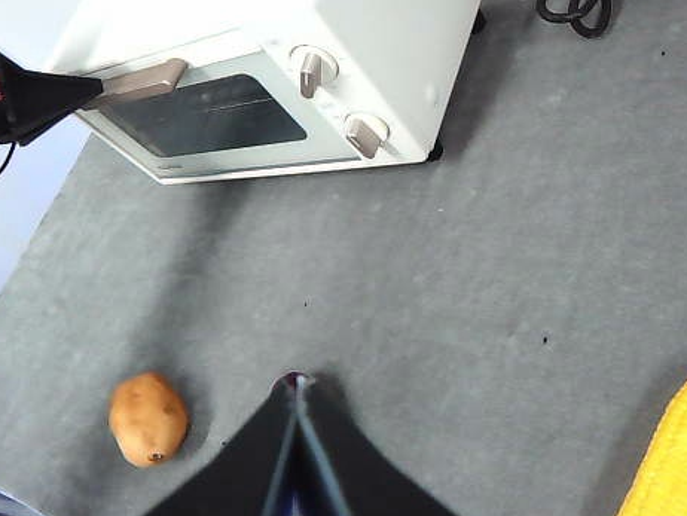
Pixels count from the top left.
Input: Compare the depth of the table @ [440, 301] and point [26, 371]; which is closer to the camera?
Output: The table @ [440, 301]
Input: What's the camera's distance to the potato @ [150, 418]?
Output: 559 millimetres
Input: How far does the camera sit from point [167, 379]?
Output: 639 millimetres
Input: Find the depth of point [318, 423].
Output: 110 millimetres
